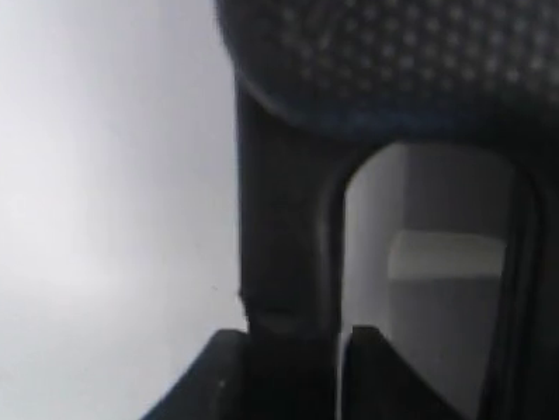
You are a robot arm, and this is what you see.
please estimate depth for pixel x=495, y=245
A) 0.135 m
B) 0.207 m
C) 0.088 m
A
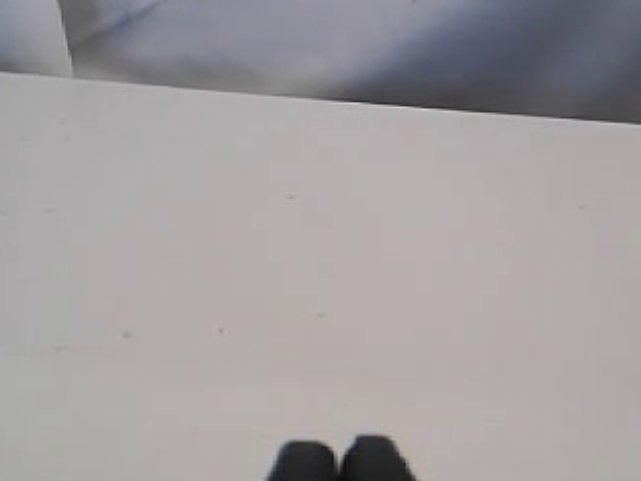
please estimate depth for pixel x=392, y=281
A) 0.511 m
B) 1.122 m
A
